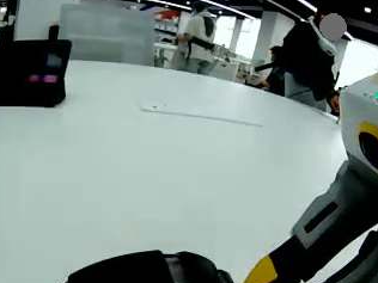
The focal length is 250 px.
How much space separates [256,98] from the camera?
1010mm

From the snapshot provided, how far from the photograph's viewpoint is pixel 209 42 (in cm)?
306.2

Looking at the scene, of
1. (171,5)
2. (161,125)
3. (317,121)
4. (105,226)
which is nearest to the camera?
(105,226)

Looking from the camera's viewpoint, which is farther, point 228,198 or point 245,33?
point 245,33

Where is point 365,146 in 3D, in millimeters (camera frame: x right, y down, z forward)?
(91, -2, 108)

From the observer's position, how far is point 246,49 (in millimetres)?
6376

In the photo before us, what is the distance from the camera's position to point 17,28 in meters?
4.085

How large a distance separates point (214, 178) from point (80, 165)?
0.168 metres

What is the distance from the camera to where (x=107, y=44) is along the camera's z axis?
42.58 inches

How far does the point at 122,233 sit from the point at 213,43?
319.0 centimetres

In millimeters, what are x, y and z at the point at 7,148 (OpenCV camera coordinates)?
(-230, 0, 266)

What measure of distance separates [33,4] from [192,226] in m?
5.860

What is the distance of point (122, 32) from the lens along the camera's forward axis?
1.102 m

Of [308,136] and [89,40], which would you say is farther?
[89,40]

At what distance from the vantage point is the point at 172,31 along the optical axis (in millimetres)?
5823

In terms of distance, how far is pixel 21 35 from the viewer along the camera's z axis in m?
4.203

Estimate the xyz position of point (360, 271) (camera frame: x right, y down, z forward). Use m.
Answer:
(0.102, 0.066, 0.106)

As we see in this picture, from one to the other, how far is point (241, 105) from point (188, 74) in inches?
15.70

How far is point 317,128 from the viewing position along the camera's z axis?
0.882 m

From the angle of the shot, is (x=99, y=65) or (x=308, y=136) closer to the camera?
(x=308, y=136)

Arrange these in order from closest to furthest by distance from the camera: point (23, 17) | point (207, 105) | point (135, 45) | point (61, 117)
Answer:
point (61, 117) → point (207, 105) → point (135, 45) → point (23, 17)

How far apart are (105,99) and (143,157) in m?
0.251

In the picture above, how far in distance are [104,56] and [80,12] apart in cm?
25.4
